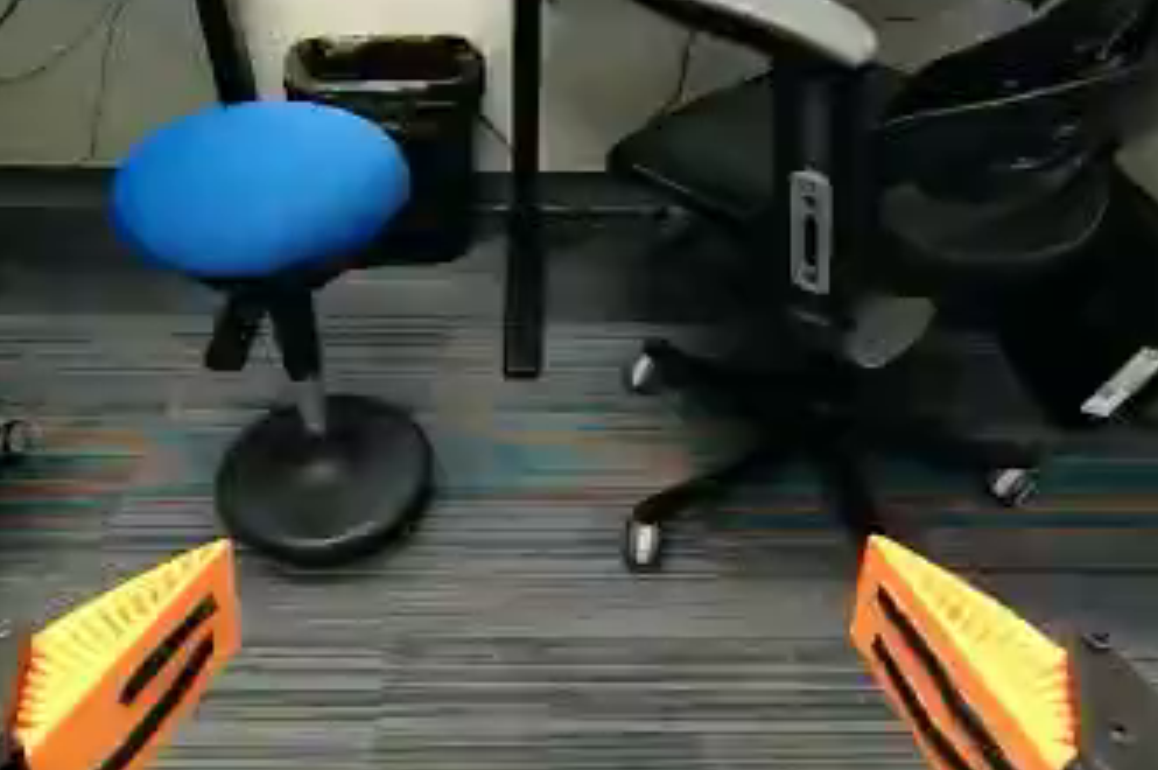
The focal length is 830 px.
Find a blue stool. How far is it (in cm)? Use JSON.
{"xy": [264, 197], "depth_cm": 82.4}
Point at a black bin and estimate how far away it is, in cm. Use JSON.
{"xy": [418, 85], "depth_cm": 150.1}
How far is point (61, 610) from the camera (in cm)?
112.0
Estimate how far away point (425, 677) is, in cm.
105.7
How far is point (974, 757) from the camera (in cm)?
13.3
